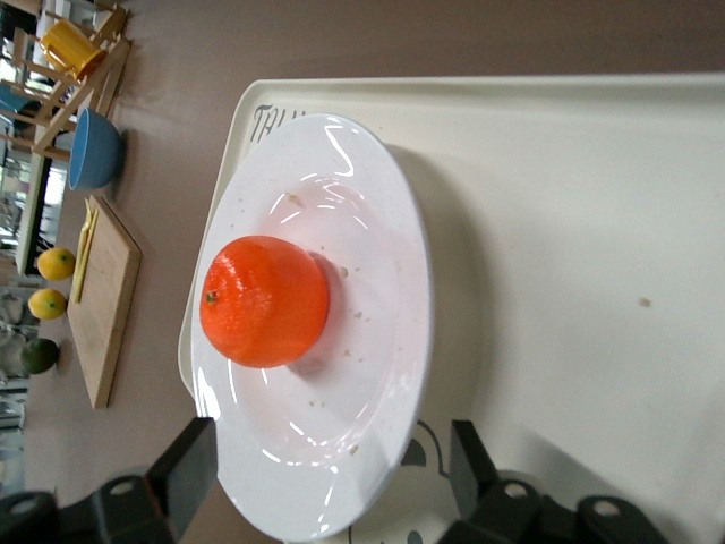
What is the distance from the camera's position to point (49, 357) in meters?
0.931

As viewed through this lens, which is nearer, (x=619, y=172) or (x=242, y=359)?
(x=619, y=172)

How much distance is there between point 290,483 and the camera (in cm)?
21.8

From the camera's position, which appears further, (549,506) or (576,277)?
(576,277)

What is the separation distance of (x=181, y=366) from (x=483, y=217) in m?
0.322

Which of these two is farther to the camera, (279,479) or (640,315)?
(279,479)

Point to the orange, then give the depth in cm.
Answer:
[264, 302], 20.6 cm

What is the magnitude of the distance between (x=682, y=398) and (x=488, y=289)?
72mm

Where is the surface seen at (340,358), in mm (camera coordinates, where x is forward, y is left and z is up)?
(233, 13, -45)

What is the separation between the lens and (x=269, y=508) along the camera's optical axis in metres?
0.220

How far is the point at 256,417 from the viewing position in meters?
0.263

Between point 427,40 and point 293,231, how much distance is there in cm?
12.7

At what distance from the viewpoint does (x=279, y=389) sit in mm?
260

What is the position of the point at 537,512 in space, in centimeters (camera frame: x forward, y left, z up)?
(10.0, -4.0, -5.5)

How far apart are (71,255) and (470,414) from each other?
0.952 metres

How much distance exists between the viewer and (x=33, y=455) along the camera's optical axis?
3.389 feet

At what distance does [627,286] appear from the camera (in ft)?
0.449

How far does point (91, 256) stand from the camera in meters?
0.724
